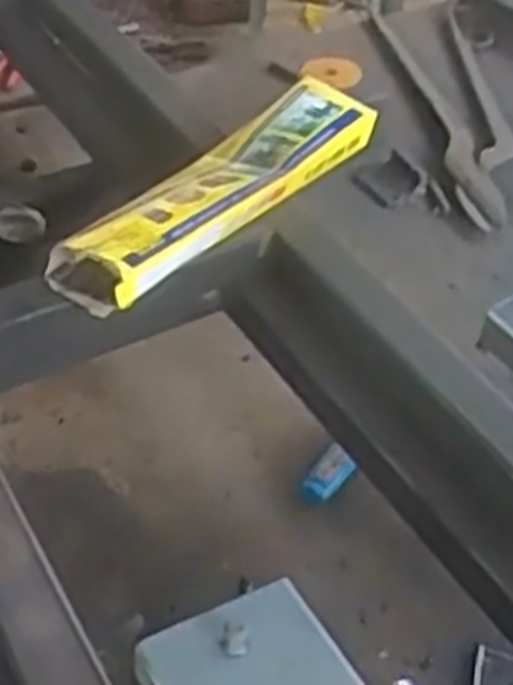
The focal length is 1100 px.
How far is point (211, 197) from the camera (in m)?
0.841
